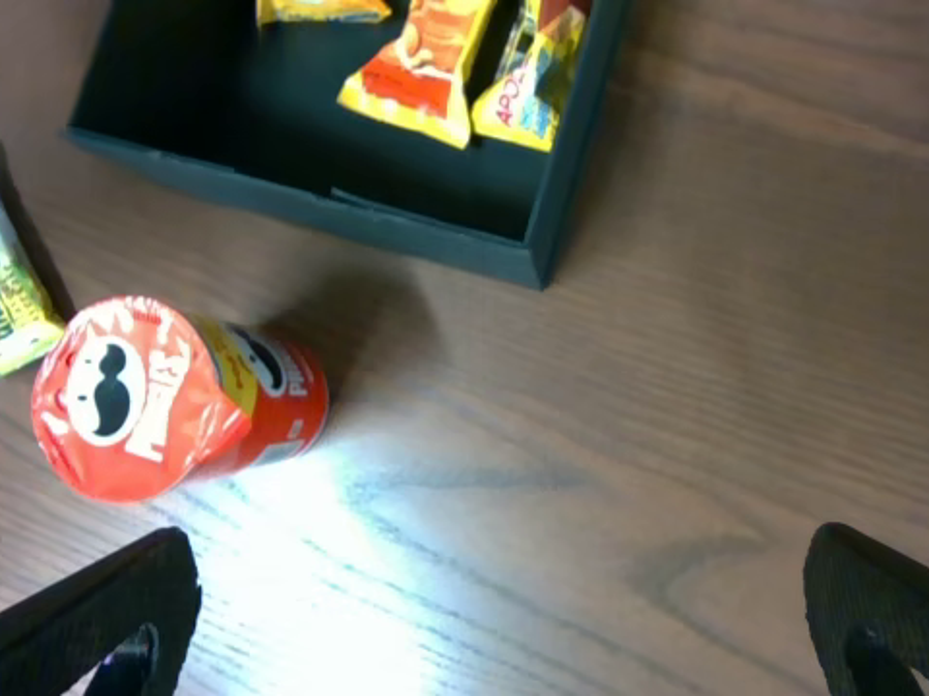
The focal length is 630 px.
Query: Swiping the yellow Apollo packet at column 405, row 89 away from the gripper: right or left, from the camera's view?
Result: Left.
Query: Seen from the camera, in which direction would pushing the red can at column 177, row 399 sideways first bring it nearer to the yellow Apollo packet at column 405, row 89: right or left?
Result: Right.
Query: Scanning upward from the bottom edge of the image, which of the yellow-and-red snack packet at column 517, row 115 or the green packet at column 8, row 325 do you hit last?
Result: The yellow-and-red snack packet.
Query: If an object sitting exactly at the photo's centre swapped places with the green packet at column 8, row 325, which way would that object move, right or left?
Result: Left.
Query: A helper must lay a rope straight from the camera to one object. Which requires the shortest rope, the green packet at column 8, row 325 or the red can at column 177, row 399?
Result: The red can.
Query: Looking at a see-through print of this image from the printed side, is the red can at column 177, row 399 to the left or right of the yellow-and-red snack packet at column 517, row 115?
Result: Left.
